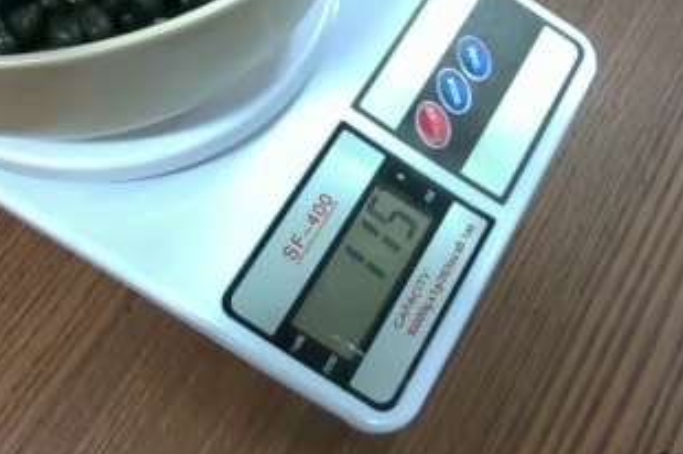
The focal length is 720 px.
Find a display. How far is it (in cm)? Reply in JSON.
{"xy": [380, 241], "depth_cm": 21.0}
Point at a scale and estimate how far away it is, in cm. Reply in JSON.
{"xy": [307, 212], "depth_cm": 20.8}
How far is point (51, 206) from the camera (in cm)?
20.5
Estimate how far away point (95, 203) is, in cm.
20.5
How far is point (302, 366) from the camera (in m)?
0.20
